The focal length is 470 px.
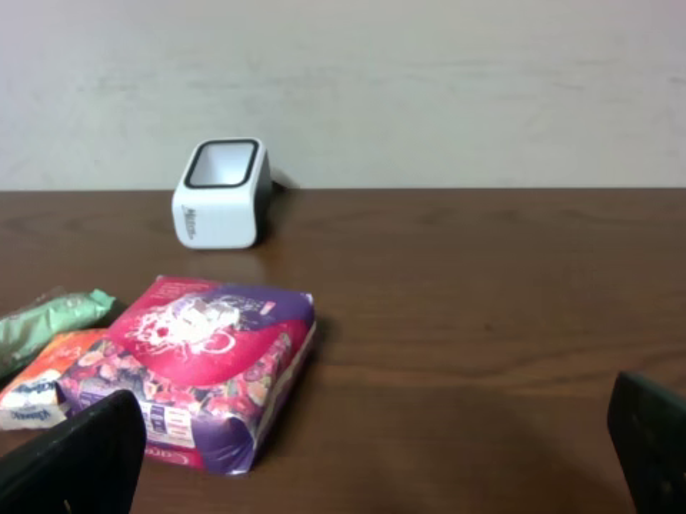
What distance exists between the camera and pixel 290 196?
0.600 meters

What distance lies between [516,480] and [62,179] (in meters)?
0.683

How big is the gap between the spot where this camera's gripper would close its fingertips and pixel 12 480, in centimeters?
5.8

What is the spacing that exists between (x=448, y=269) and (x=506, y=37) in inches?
10.43

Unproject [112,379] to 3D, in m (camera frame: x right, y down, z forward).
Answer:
(-0.130, 0.069, 0.267)

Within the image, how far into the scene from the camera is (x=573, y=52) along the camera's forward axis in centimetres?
48.2

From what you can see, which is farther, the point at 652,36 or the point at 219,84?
the point at 219,84

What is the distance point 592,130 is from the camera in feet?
1.706

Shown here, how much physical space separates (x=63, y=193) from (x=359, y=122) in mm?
434

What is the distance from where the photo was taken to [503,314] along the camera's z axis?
36.6 cm

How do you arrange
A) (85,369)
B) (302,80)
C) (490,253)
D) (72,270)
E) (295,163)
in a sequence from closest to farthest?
(85,369)
(490,253)
(72,270)
(302,80)
(295,163)

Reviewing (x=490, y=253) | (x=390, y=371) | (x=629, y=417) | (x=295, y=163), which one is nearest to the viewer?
(x=629, y=417)

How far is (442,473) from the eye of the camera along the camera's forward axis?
0.256 metres

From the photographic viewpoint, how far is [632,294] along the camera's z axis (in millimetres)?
372

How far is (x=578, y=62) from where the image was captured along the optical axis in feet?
1.597

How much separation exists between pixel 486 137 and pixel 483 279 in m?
0.214

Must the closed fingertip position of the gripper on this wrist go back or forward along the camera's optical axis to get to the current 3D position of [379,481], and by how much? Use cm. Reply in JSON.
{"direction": "forward", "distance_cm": 16.1}

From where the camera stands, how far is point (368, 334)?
36.3 centimetres

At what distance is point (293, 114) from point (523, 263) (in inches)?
12.70

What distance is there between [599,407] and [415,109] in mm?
379

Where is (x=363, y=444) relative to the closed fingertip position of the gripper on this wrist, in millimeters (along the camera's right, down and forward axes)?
(8, 78, 183)

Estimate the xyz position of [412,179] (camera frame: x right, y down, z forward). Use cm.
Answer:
(8.9, -9.9, 58.5)

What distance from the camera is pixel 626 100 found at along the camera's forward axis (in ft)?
1.635

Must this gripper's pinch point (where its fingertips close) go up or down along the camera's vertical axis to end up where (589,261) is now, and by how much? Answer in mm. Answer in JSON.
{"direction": "up", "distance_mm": 30}

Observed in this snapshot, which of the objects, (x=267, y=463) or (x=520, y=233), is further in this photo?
(x=520, y=233)

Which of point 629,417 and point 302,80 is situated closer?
point 629,417

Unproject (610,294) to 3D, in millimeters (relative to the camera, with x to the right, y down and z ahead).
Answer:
(224, 32, 375)
